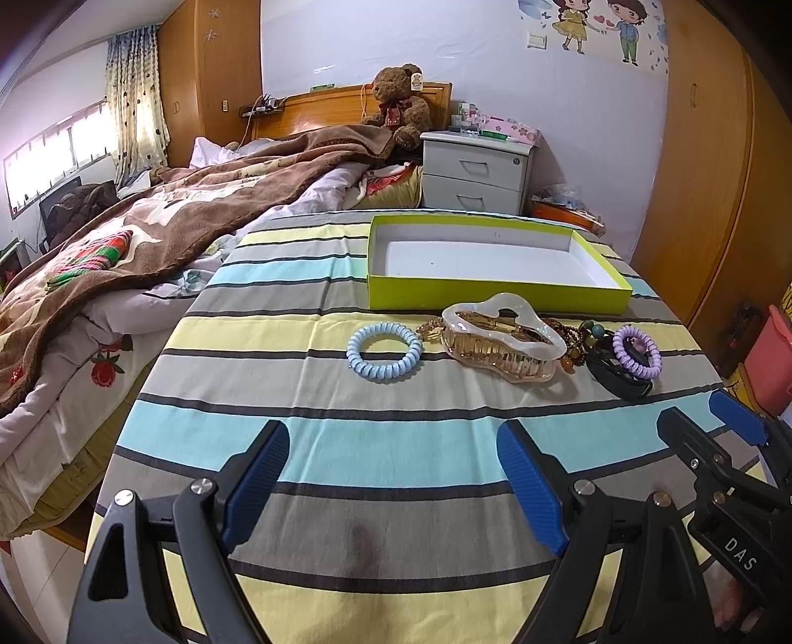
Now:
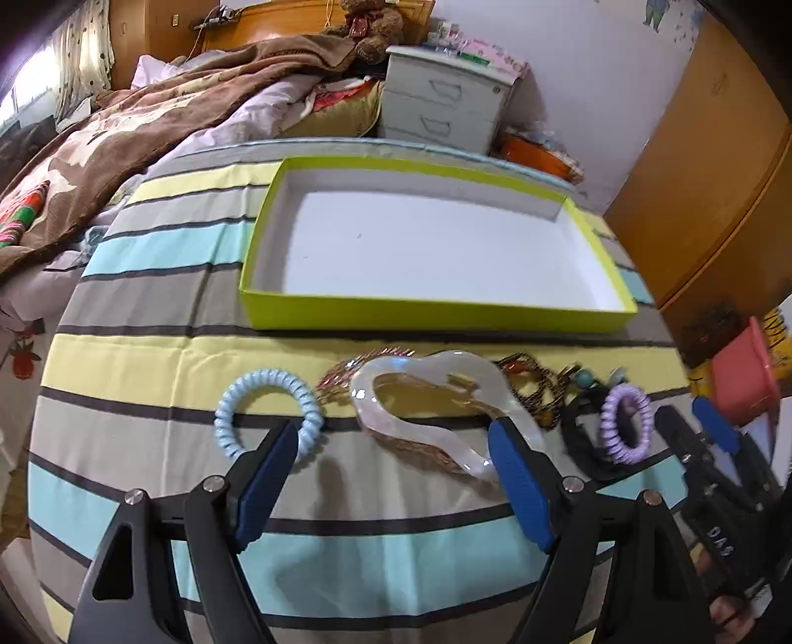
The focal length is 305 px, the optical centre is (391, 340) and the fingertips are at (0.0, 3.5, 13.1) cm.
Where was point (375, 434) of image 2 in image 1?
[459, 358]
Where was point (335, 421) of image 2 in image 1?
[430, 355]
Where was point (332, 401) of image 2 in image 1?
[428, 340]
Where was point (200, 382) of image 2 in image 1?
[333, 335]
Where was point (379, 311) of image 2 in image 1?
[455, 291]
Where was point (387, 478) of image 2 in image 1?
[469, 384]
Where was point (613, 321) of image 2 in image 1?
[615, 299]
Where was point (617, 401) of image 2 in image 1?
[623, 335]
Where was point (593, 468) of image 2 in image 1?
[618, 383]
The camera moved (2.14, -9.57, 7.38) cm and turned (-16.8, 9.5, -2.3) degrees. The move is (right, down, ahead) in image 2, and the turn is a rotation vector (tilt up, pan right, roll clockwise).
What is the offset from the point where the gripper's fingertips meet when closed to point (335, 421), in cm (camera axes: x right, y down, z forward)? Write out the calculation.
Match in image 1: (430, 355)
Lens distortion: small
Without the rotation = (430, 355) rotated by (16.8, -9.5, 2.3) degrees = (380, 265)
Parallax in y = 265 - 421 = -156 px
Pixels from centre = 265 - 340 = -75 px
Depth = (focal length · move down - pixels from centre · move ahead) / parallax = (305 · (-9.57) - (-75) · 7.38) / (-156) = (-2918.85 - (-553.5)) / (-156) = -2365.35 / (-156) = 15.2 cm
Right of the camera ≈ -2.9 cm
Down from the camera ≈ 4.2 cm
Offset = (right, down, depth) - fingertips = (-2.9, 4.2, 15.2) - (0.0, 3.5, 13.1) = (-2.9, 0.7, 2.1) cm
Would the fingertips close on that exact spot? no
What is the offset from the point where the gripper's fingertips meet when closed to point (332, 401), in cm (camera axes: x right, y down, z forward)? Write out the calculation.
Match in image 1: (428, 340)
Lens distortion: small
Without the rotation = (428, 340) rotated by (16.8, -9.5, 2.3) degrees = (379, 249)
Parallax in y = 249 - 401 = -152 px
Pixels from centre = 249 - 340 = -91 px
Depth = (focal length · move down - pixels from centre · move ahead) / parallax = (305 · (-9.57) - (-91) · 7.38) / (-152) = (-2918.85 - (-671.58)) / (-152) = -2247.27 / (-152) = 14.8 cm
Right of the camera = (x - centre x) · depth / focal length = (332 - 391) · 14.8 / 305 = -2.9 cm
Down from the camera = (y - centre y) · depth / focal length = (401 - 340) · 14.8 / 305 = 3.0 cm
Offset = (right, down, depth) - fingertips = (-2.9, 3.0, 14.8) - (0.0, 3.5, 13.1) = (-2.9, -0.5, 1.7) cm
Would the fingertips close on that exact spot? no
